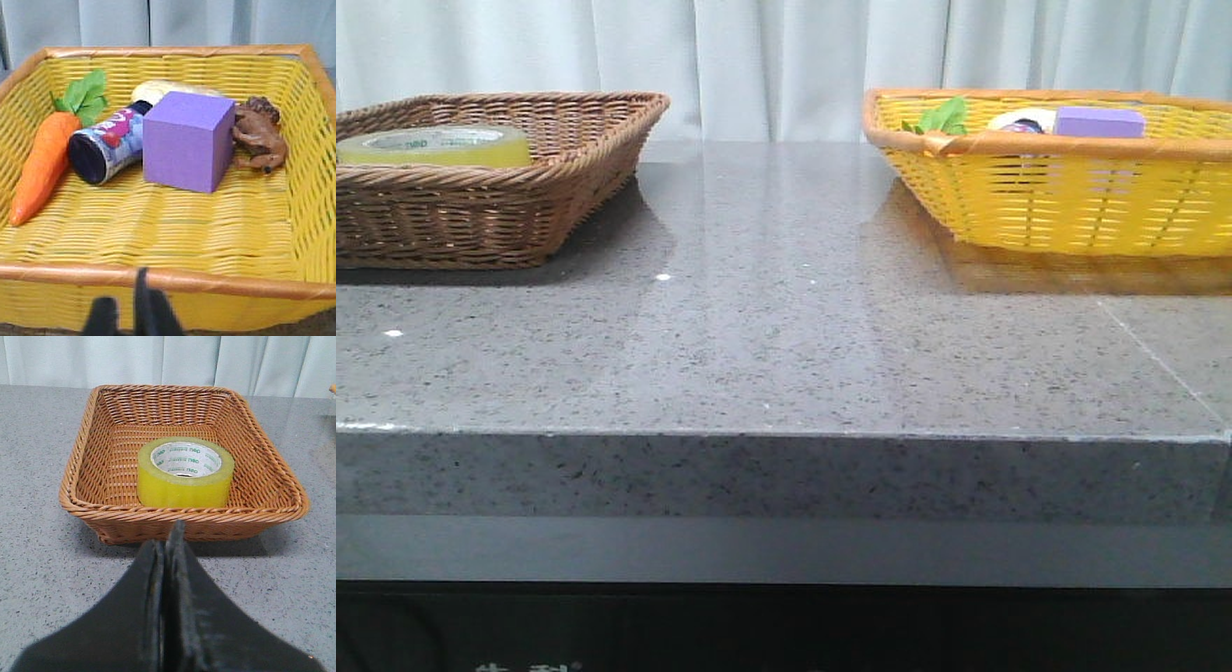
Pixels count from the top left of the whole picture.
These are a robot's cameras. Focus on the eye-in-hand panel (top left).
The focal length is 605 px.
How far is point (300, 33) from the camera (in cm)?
73.3
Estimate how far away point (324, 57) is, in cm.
74.5
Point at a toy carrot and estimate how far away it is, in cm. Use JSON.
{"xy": [42, 164], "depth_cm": 49.2}
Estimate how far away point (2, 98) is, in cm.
54.5
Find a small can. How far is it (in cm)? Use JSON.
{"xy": [110, 140], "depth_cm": 49.5}
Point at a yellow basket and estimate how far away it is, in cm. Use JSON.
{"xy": [100, 279], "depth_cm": 29.4}
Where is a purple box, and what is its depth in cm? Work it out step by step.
Position in the image: (187, 140)
Endpoints: (184, 188), (192, 92)
Size in pixels = sqrt((192 - 184)**2 + (188 - 92)**2) = 96 px
True size ~ 8.2 cm
Depth = focal length * true size / size in pixels = 605 * 8.2 / 96 = 51.7 cm
